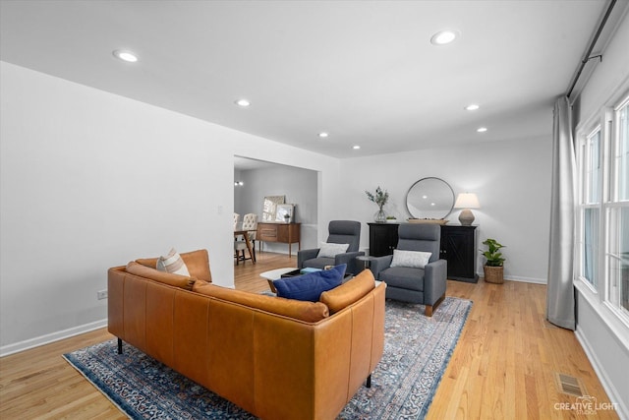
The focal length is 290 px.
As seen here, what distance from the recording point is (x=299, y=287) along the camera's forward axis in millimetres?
1680

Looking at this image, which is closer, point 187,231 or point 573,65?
point 573,65

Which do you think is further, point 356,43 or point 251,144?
point 251,144

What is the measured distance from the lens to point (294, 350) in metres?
1.31

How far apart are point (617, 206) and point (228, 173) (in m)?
3.99

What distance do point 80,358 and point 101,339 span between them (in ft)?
1.17

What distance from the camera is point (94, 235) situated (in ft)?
9.59

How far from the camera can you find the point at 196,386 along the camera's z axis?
199 cm

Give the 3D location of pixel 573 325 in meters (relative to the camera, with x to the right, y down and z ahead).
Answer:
(2.52, 1.12, 2.87)

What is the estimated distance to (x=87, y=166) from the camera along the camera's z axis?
2873 mm

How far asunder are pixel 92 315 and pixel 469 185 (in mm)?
5729

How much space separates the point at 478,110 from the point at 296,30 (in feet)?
8.38

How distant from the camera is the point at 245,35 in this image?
6.52 ft

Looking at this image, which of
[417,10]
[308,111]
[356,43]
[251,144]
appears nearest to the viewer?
[417,10]

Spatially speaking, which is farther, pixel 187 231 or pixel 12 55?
pixel 187 231

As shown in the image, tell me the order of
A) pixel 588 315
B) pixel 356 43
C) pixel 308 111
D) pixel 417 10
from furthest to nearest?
pixel 308 111, pixel 588 315, pixel 356 43, pixel 417 10

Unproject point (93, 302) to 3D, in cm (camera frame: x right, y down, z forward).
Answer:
(-221, 92, 294)

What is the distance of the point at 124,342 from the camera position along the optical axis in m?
2.62

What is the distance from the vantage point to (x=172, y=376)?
2.10 meters

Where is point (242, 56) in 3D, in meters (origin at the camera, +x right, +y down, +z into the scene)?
(-0.56, -1.18, 2.26)

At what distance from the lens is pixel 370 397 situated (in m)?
1.88

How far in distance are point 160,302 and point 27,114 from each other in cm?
213

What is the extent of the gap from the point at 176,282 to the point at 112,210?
172 centimetres
